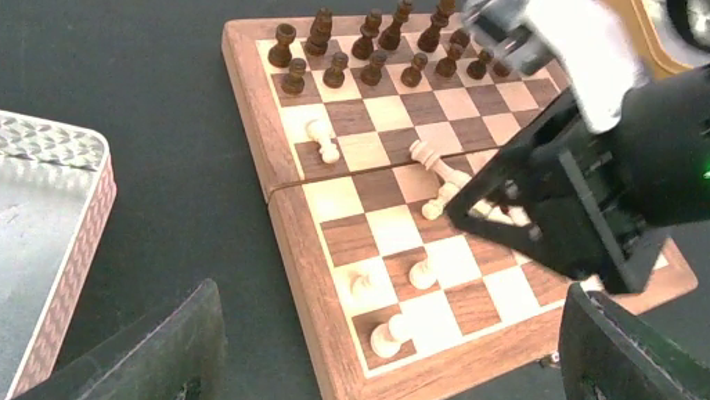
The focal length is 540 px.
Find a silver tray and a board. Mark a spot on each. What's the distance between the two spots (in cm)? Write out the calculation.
Silver tray: pixel (31, 186), depth ≈ 30.9 cm
Board: pixel (489, 320), depth ≈ 33.0 cm
Gap in the image plane ≈ 28.0 cm
Depth gap = 33.0 - 30.9 = 2.1 cm
Distance = √(gap in the image plane² + depth gap²) = √(28.0² + 2.1²) = 28.1 cm
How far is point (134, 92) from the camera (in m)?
0.37
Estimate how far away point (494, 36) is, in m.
0.22
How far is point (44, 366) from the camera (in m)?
0.25
